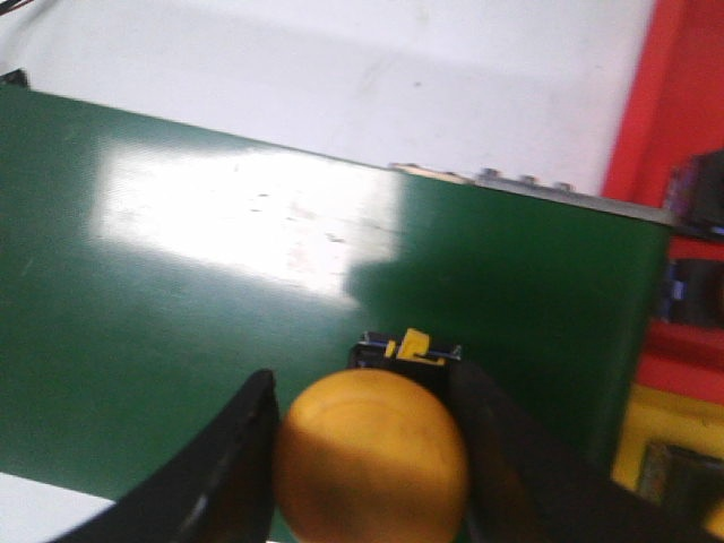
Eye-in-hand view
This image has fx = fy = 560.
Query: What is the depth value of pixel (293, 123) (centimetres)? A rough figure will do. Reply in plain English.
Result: Pixel (293, 123) is at a depth of 29 cm.
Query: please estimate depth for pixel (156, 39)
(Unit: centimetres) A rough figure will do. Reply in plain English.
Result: Looking through the camera, pixel (156, 39) is about 30 cm away.
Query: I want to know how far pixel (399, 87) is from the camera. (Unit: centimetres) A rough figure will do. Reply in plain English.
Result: From where the picture was taken, pixel (399, 87) is about 29 cm away.
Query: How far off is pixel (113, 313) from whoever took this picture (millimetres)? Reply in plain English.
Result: From the viewpoint of this photo, pixel (113, 313) is 218 mm away.
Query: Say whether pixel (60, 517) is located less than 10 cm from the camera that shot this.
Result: No.
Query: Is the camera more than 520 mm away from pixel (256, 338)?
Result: No.
